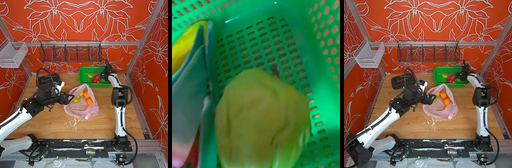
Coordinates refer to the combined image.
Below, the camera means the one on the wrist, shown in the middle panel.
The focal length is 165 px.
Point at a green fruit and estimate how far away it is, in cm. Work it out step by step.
Location: (262, 129)
Edge pixels: (216, 108), (301, 152)
Apparent size = sqrt((301 - 216)^2 + (152 - 108)^2) = 96 px
True size: about 6.5 cm
Depth = focal length * true size / apparent size = 165 * 6.5 / 96 = 11.2 cm
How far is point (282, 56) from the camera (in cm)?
16.2
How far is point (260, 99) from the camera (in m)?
0.108
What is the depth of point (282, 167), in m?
0.105
